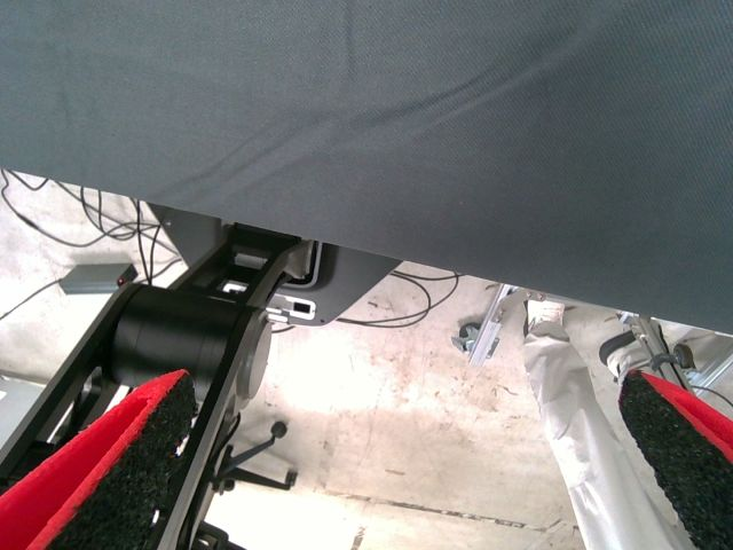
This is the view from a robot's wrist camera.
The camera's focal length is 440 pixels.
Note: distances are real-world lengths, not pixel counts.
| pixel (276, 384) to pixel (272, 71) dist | 178 cm. |
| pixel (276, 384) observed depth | 184 cm. |
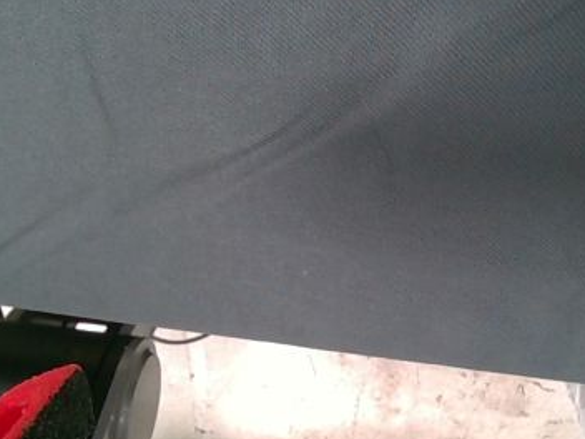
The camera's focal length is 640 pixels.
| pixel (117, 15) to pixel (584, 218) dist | 14 cm. |
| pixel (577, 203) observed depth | 18 cm. |
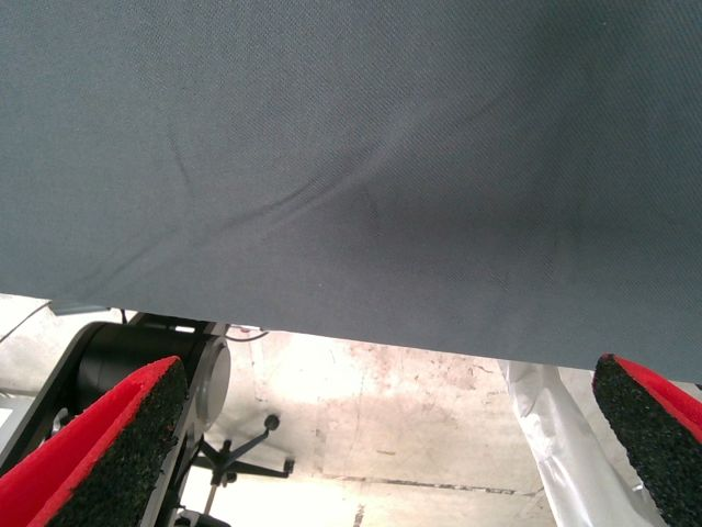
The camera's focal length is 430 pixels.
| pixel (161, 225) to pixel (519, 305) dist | 17 cm. |
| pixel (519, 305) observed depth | 21 cm. |
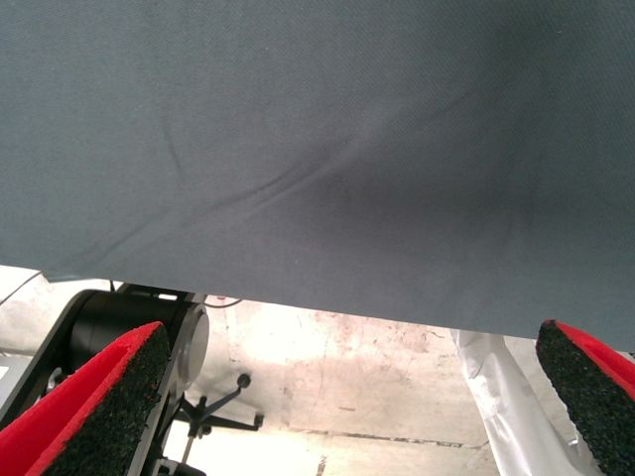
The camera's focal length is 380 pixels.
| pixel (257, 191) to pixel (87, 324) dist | 43 cm. |
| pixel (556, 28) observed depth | 13 cm. |
